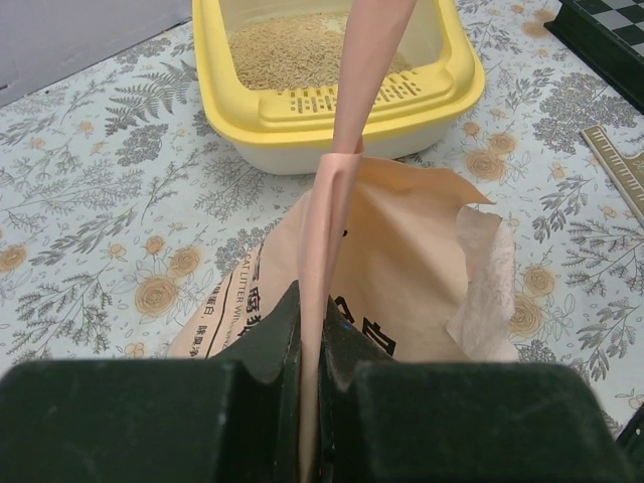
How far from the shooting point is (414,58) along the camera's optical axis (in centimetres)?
50.9

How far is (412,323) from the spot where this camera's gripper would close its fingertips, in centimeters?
4.1

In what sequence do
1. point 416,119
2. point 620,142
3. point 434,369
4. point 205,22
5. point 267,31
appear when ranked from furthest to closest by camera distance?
point 267,31 > point 620,142 > point 205,22 > point 416,119 > point 434,369

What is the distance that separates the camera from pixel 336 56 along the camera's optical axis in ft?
1.601

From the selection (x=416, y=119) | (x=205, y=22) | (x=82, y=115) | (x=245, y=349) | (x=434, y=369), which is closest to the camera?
(x=434, y=369)

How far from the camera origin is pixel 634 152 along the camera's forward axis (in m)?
0.437

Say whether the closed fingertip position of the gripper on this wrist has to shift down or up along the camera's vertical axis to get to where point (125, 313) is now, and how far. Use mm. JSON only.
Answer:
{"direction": "down", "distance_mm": 44}

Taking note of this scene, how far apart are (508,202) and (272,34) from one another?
38.8cm

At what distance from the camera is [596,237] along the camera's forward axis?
0.383 m

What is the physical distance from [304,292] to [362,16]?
0.231 ft

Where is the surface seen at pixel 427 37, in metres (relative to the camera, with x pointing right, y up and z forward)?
(0.132, 0.242, 0.456)

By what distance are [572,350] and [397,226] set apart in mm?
288

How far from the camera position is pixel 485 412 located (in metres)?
0.031

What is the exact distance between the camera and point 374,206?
0.133 m

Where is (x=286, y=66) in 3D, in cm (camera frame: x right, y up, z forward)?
(-3.4, 21.5, 47.5)

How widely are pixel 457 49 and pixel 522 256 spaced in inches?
8.08

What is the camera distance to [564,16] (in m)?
0.531

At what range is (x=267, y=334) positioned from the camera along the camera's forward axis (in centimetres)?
9.4

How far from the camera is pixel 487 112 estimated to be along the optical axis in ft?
1.556

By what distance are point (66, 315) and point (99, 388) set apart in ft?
1.277

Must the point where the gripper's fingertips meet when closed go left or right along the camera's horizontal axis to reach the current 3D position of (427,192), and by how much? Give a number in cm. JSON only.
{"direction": "right", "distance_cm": 4.0}

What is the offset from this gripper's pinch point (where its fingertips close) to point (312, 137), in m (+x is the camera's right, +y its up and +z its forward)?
(0.000, 0.112, 0.196)

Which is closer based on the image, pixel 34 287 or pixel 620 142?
pixel 34 287

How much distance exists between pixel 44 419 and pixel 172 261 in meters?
0.370

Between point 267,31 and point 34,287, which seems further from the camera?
point 267,31

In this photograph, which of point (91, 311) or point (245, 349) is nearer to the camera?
point (245, 349)

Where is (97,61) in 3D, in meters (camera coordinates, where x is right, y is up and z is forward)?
(-0.311, 0.263, 0.559)
